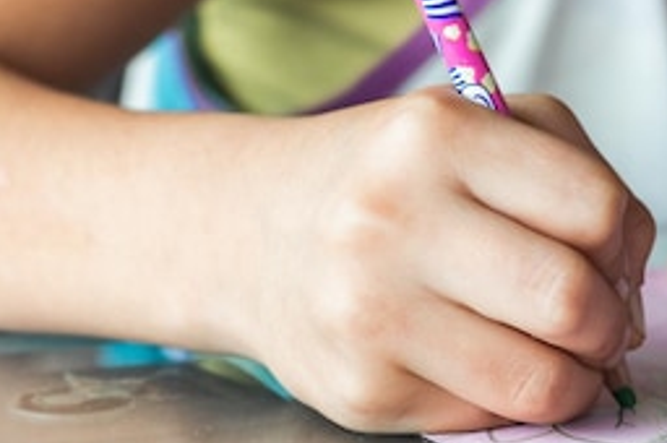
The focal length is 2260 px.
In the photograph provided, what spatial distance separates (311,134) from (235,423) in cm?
8

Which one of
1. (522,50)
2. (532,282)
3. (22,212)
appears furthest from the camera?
(522,50)

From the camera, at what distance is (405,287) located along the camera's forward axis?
0.52 meters

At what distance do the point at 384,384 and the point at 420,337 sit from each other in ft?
0.04

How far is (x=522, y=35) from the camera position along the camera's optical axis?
85 centimetres

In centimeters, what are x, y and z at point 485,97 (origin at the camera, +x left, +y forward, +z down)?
(-4, 54, -3)

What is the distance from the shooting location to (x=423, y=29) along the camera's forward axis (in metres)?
0.84

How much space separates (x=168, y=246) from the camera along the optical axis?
23.2 inches

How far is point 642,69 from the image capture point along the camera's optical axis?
87 centimetres

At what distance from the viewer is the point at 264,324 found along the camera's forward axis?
21.9 inches

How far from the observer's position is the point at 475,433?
52cm

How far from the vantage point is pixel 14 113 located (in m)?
0.65

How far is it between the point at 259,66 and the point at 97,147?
0.85 feet

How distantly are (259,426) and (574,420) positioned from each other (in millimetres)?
73

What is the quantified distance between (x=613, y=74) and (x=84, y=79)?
8.8 inches

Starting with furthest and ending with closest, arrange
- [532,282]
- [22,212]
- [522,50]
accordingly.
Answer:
[522,50]
[22,212]
[532,282]

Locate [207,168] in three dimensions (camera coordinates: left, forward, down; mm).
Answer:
(33, 586, -14)

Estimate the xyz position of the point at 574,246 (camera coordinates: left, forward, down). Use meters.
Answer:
(-0.05, 0.52, 0.01)

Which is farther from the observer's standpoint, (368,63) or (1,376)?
(368,63)

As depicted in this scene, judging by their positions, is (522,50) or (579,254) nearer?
(579,254)

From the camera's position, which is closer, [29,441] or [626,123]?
[29,441]

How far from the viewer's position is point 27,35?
725mm

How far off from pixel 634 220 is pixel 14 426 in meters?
0.15
